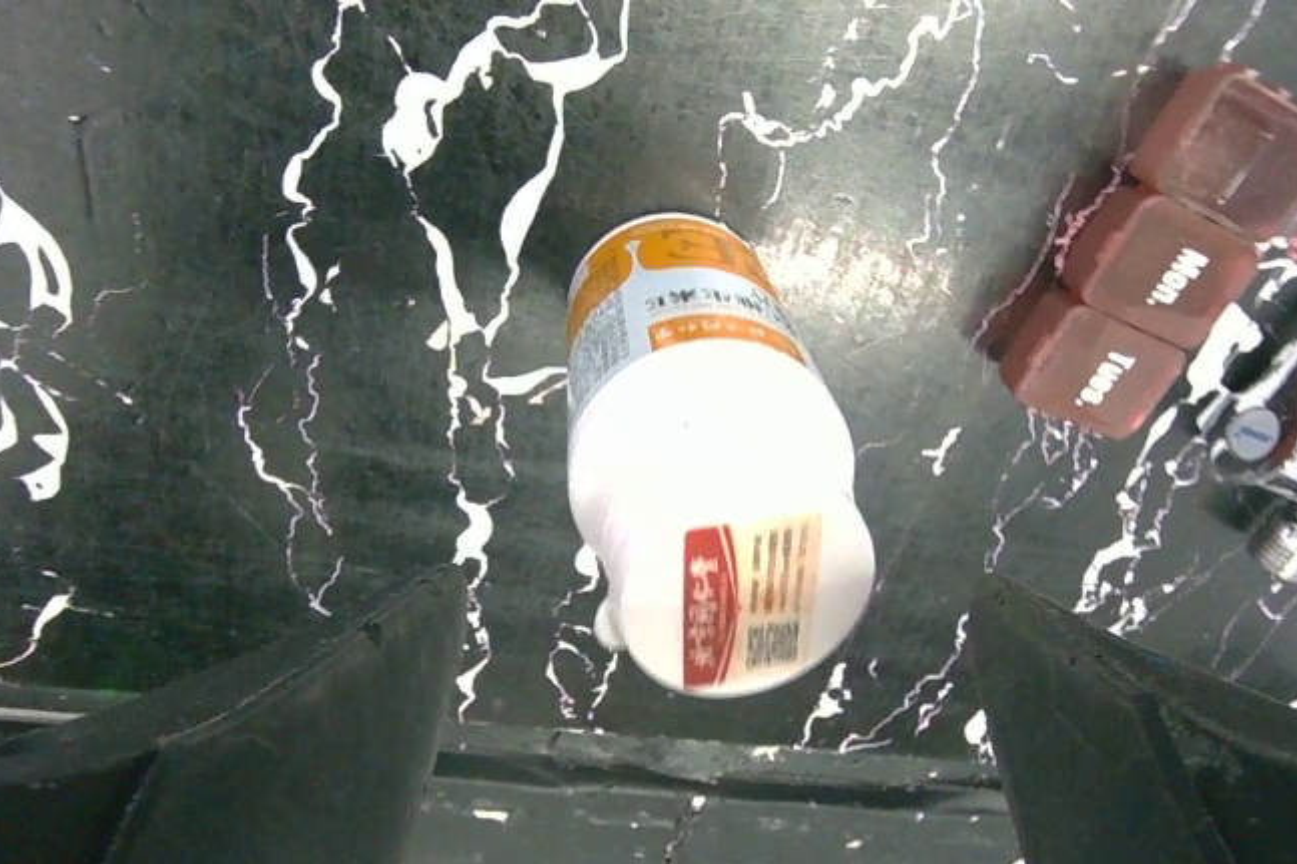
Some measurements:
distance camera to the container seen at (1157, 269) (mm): 203
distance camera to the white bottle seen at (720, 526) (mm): 118
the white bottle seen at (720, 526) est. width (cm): 4.6
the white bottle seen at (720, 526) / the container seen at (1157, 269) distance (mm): 144
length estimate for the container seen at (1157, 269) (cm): 4.1
